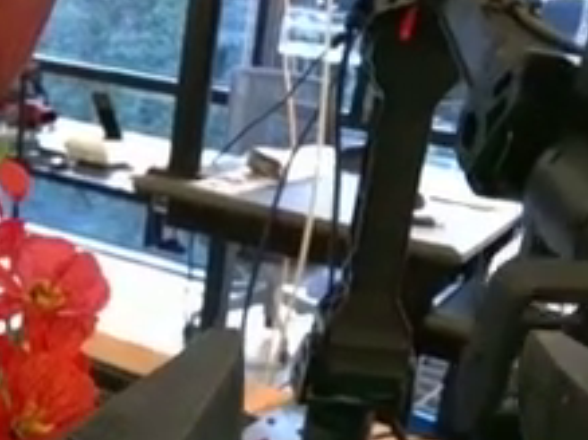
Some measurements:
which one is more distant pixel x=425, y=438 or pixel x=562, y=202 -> Pixel x=425, y=438
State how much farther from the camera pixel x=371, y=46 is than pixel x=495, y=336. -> Approx. 36.3 centimetres
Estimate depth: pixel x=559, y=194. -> Approx. 30.8 centimetres
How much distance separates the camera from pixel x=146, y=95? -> Approx. 378.1 centimetres
